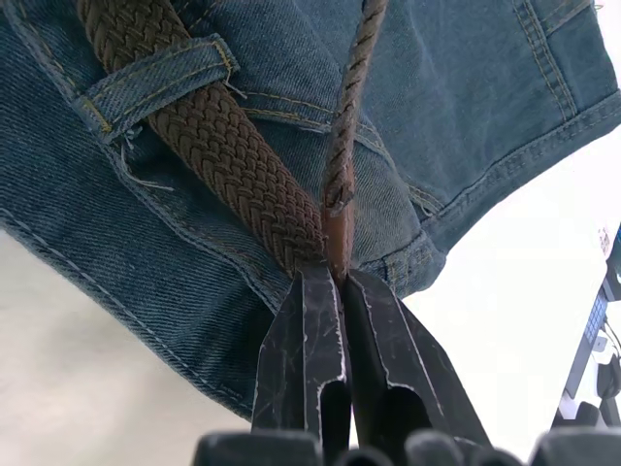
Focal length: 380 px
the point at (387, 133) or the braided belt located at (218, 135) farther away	The point at (387, 133)
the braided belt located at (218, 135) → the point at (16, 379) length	8.6 centimetres
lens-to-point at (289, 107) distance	12.4 centimetres
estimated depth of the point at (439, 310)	21.3 centimetres
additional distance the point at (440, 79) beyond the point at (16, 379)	9.0 centimetres
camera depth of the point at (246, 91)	11.7 centimetres
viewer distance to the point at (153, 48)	9.8 centimetres
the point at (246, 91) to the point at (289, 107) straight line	1.5 centimetres
